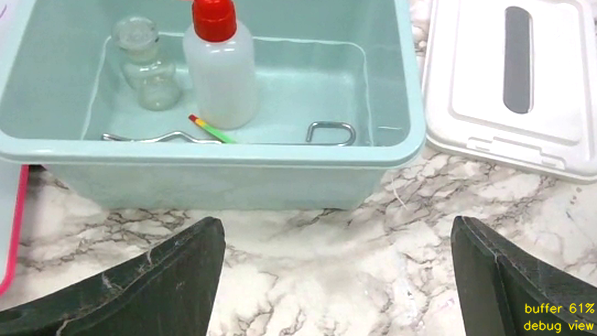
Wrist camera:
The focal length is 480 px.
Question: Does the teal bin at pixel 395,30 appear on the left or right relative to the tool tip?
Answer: Right for the teal bin at pixel 395,30.

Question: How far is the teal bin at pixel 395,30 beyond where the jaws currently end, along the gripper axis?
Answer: Something like 0.26m.

